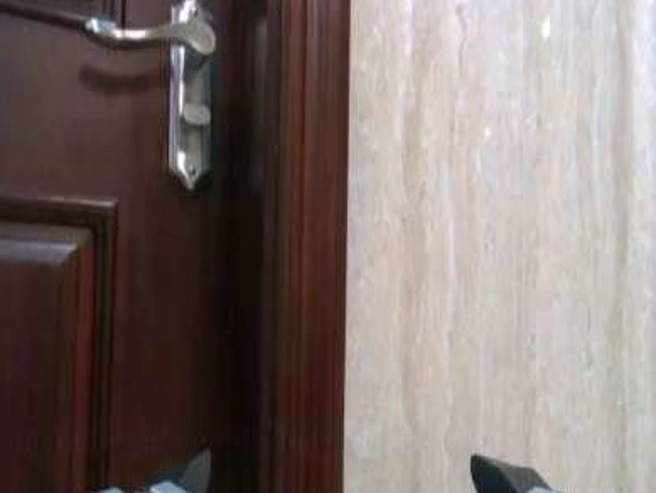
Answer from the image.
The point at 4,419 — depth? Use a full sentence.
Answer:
From where the picture was taken, the point at 4,419 is about 479 mm away.
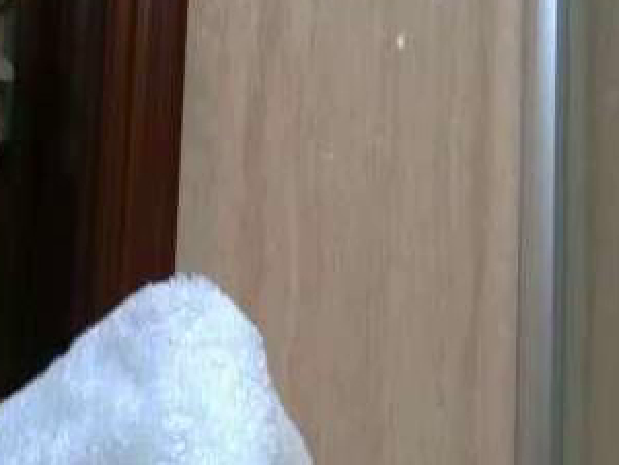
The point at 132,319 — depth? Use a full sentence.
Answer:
From where the picture was taken, the point at 132,319 is about 205 mm away.
